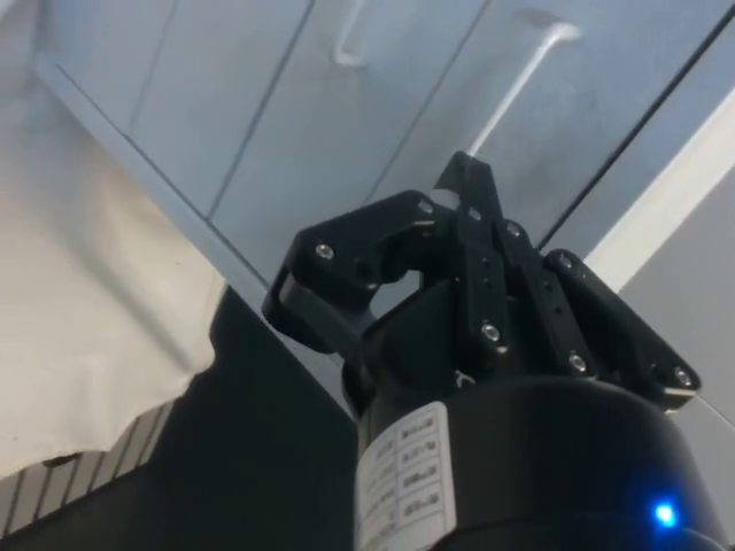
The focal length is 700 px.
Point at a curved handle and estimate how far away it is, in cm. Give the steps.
Position in the image: (563, 31)
Edges: (483, 125), (571, 24)
Size in the image = sqrt((571 - 483)^2 + (125 - 24)^2) = 134 px
True size: about 4.8 cm
Depth = focal length * true size / size in the image = 700 * 4.8 / 134 = 25.1 cm
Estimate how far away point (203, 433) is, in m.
1.057
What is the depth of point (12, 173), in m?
0.502
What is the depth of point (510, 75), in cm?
26.8
